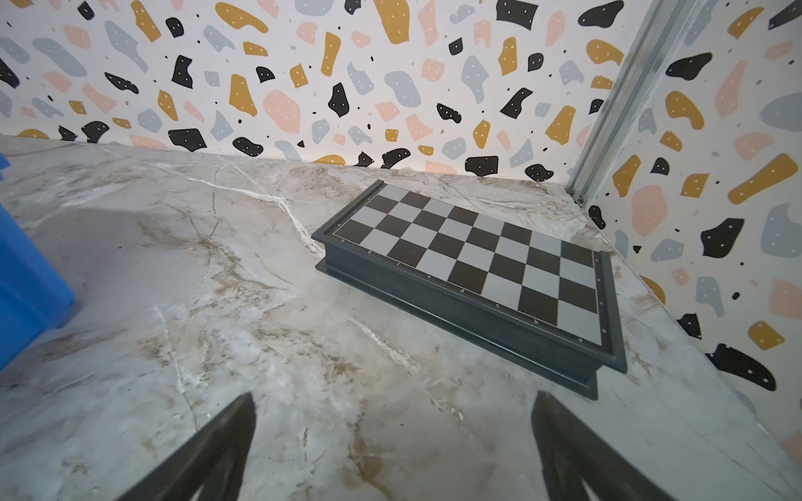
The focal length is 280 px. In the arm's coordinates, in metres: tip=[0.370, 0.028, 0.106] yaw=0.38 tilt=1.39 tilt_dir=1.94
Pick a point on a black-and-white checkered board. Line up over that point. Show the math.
Black-and-white checkered board: at (533, 274)
Going straight down, the gripper lands at: (379, 496)
Error right in the image ≈ 0.122 m
Error up in the image ≈ 0.129 m
Image right, in the arm's axes = (cos(yaw), sin(yaw)) = (cos(0.38), sin(0.38)) = (0.929, 0.371)
Image up, in the arm's axes = (-sin(yaw), cos(yaw)) = (-0.371, 0.929)
Move = error right * image right + error up * image up = 0.122 * (0.929, 0.371) + 0.129 * (-0.371, 0.929) = (0.065, 0.165) m
New position = tip + move = (0.370, 0.028) + (0.065, 0.165) = (0.435, 0.193) m
Length of the move = sqrt(0.065^2 + 0.165^2) = 0.177 m
Lined up already (within 0.02 m)? 0.177 >= 0.02, so no
